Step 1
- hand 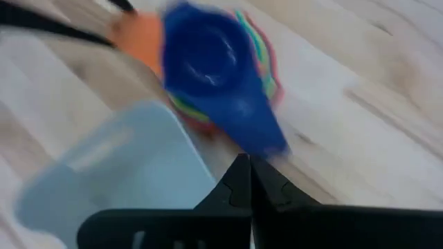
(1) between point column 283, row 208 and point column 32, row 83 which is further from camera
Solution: point column 32, row 83
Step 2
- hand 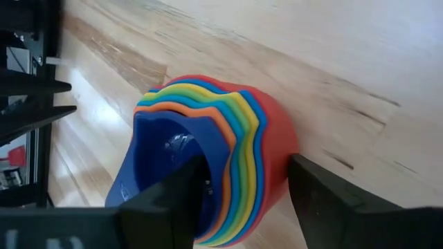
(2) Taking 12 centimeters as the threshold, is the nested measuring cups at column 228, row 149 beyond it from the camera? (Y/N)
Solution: N.
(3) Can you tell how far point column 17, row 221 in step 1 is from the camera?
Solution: Approximately 24.8 centimeters.
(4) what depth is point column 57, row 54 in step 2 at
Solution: Depth: 27.3 centimeters.
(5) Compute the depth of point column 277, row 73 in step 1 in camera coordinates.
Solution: It's roughly 21.2 centimeters from the lens.
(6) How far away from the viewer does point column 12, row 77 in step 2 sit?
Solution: Close to 19.0 centimeters.
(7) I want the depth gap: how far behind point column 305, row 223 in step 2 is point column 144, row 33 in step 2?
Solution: I'd say 8.8 centimeters.
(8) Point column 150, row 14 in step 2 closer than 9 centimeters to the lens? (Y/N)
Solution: N.
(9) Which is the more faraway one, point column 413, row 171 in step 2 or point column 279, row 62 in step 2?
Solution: Point column 279, row 62 in step 2.
